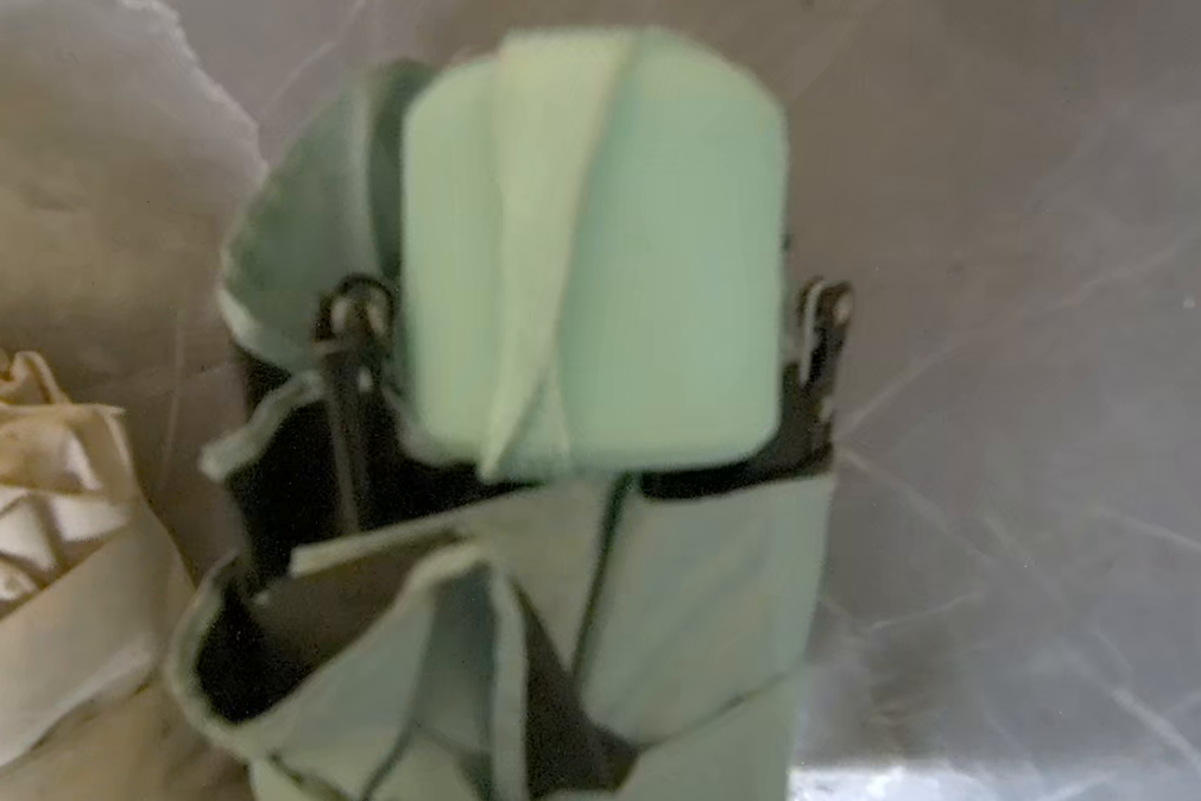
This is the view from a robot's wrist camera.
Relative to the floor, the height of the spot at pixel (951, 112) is 0.0 cm.
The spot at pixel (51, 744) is 3.7 cm above the floor.
